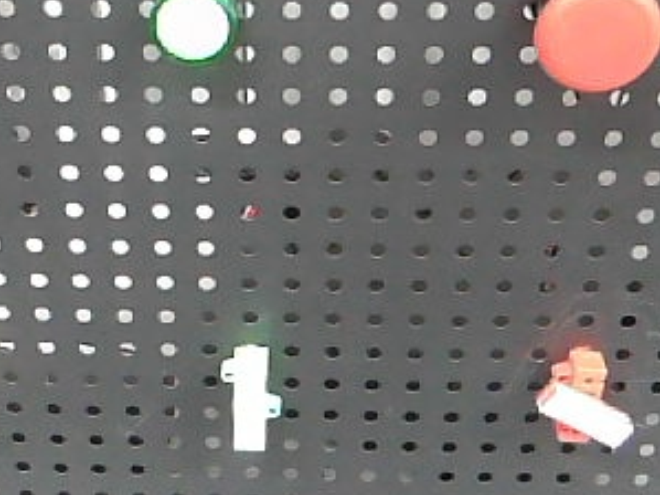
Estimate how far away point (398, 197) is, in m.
0.387
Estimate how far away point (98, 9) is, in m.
0.358
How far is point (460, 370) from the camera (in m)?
0.419
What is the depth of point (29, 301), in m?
0.412
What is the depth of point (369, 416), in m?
0.434
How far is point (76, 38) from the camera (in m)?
0.363
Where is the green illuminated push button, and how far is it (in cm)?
(193, 18), 34.6 cm
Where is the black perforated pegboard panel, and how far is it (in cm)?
(122, 109), 37.5 cm
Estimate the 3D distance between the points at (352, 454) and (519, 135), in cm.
15.7
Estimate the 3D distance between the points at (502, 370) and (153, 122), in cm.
16.7
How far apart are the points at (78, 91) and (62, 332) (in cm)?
10.4
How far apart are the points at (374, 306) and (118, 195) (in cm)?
10.4
